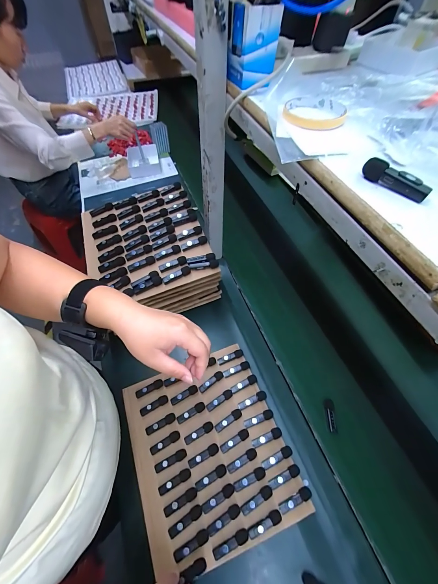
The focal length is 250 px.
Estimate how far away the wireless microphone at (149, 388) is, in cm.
57.4
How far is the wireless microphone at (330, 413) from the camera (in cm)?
54.4
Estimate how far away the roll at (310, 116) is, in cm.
33.3
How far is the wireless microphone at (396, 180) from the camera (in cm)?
24.0
